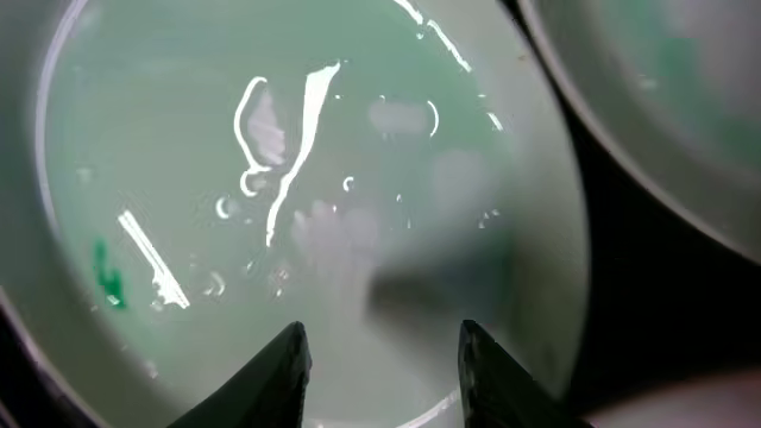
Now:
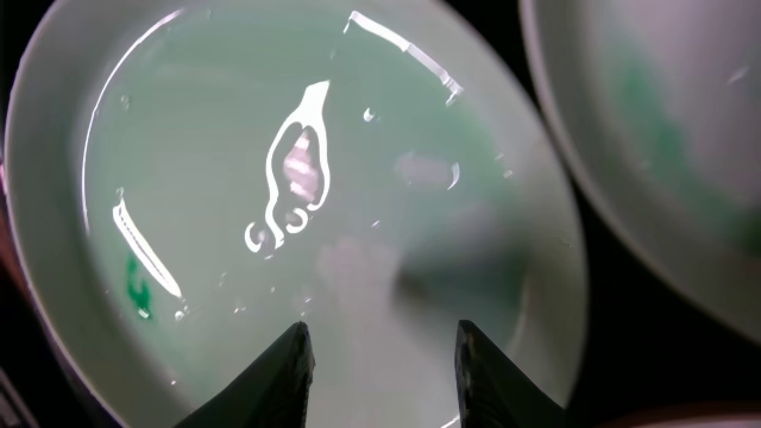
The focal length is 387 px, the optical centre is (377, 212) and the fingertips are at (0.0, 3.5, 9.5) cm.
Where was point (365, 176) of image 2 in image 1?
[338, 133]
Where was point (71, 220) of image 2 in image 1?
[34, 209]
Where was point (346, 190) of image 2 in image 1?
[319, 150]
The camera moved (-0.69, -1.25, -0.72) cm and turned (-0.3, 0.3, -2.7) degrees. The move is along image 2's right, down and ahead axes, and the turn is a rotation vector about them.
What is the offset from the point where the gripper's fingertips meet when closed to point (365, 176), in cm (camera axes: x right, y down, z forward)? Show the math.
Same point in image 1: (338, 133)
Lens distortion: small
Without the rotation = (338, 133) rotated by (0.3, -0.3, 2.7) degrees = (340, 129)
Disparity in y = 129 - 176 = -47 px
Pixels from centre = 129 - 212 = -83 px
Depth = (focal length · move down - pixels from centre · move ahead) / disparity = (387 · (-1.25) - (-83) · (-0.72)) / (-47) = (-483.75 - 59.76) / (-47) = -543.51 / (-47) = 11.6 cm
Right of the camera = (x - centre x) · depth / focal length = (365 - 377) · 11.6 / 387 = -0.4 cm
Down from the camera = (y - centre y) · depth / focal length = (176 - 212) · 11.6 / 387 = -1.1 cm
Offset = (right, down, depth) - fingertips = (-0.4, -1.1, 11.6) - (0.0, 3.5, 9.5) = (-0.4, -4.6, 2.1) cm
Is that point where the fingertips would close? no
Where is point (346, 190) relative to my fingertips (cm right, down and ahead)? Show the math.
Same point in image 1: (319, 150)
Lens distortion: small
Without the rotation = (319, 150) rotated by (0.3, -0.3, 2.7) degrees = (320, 145)
Disparity in y = 145 - 190 = -45 px
Pixels from centre = 145 - 212 = -67 px
Depth = (focal length · move down - pixels from centre · move ahead) / disparity = (387 · (-1.25) - (-67) · (-0.72)) / (-45) = (-483.75 - 48.24) / (-45) = -531.99 / (-45) = 11.8 cm
Right of the camera = (x - centre x) · depth / focal length = (346 - 377) · 11.8 / 387 = -0.9 cm
Down from the camera = (y - centre y) · depth / focal length = (190 - 212) · 11.8 / 387 = -0.7 cm
Offset = (right, down, depth) - fingertips = (-0.9, -0.7, 11.8) - (0.0, 3.5, 9.5) = (-0.9, -4.2, 2.3) cm
Is that point where the fingertips would close? no
